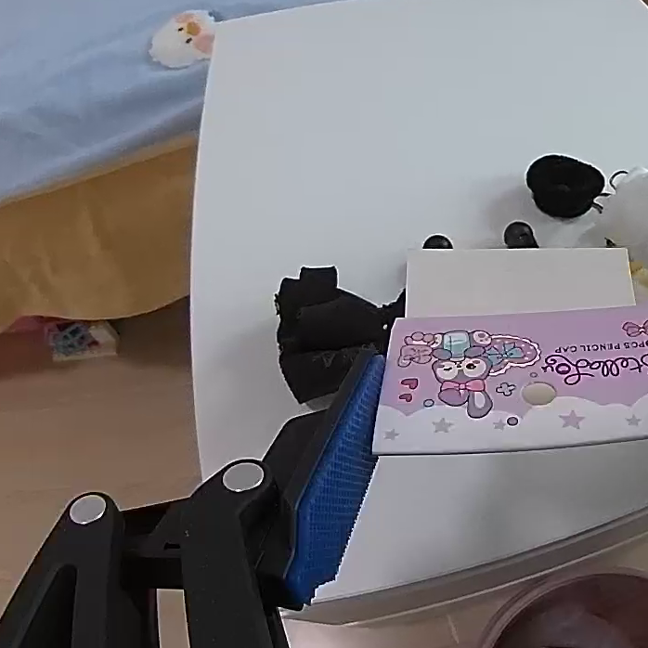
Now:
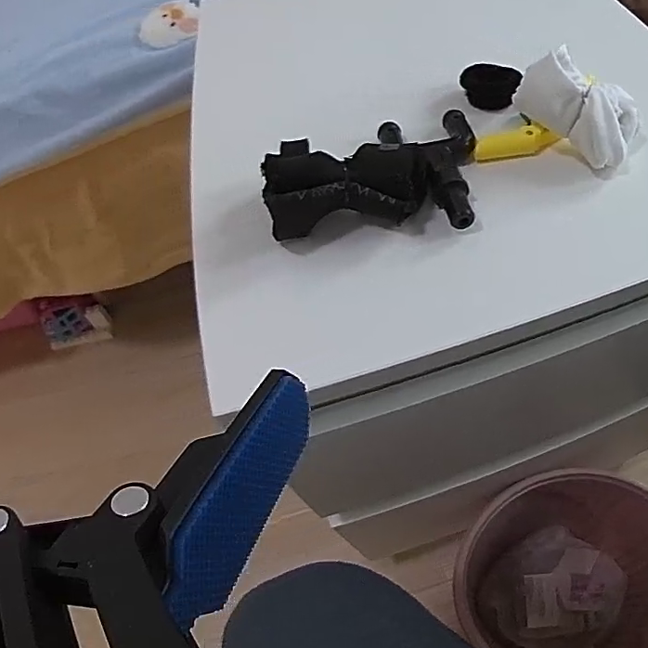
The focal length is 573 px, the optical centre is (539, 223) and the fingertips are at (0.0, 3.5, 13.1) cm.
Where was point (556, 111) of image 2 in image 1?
out of view
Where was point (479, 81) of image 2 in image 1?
[552, 184]
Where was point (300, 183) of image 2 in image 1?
[326, 342]
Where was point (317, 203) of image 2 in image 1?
[347, 365]
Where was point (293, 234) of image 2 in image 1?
[315, 394]
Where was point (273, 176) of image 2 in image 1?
[293, 329]
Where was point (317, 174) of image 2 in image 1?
[347, 330]
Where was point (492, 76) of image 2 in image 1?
[567, 178]
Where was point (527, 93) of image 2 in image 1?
[616, 219]
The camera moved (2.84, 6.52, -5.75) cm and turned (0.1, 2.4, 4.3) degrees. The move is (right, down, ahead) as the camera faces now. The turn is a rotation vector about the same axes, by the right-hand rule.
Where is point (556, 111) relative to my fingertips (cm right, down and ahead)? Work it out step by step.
Match in image 1: out of view, so can't triangulate
Estimated depth ≈ 29.5 cm
Right of the camera = (x - centre x) · depth / focal length = (556 - 539) · 29.5 / 573 = 0.9 cm
Down from the camera = (y - centre y) · depth / focal length = (111 - 223) · 29.5 / 573 = -5.8 cm
Offset = (right, down, depth) - fingertips = (0.9, -5.8, 29.5) - (0.0, 3.5, 13.1) = (0.9, -9.3, 16.4) cm
Would closing now pinch that exact spot? no
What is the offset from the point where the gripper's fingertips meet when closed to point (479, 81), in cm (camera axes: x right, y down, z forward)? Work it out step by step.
Match in image 1: (552, 184)
Lens distortion: small
With the camera's turn undone = (552, 184) rotated by (-0.1, -2.4, -4.3) degrees = (525, 185)
Parallax in y = 185 - 81 = 104 px
Pixels from centre = 185 - 223 = -38 px
Depth = (focal length · move down - pixels from centre · move ahead) / parallax = (573 · 6.52 - (-38) · (-5.75)) / 104 = (3735.96 - 218.5) / 104 = 3517.46 / 104 = 33.8 cm
Right of the camera ≈ -3.6 cm
Down from the camera ≈ -8.6 cm
Offset = (right, down, depth) - fingertips = (-3.6, -8.6, 33.8) - (0.0, 3.5, 13.1) = (-3.6, -12.1, 20.7) cm
Would closing now pinch that exact spot? no
